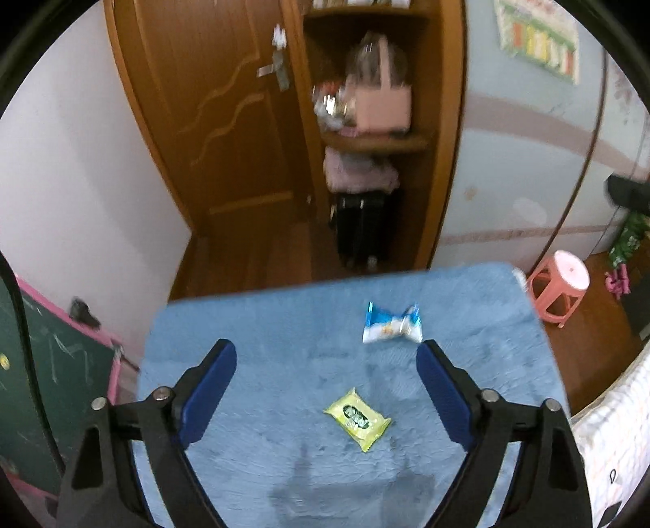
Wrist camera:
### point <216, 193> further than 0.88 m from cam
yes

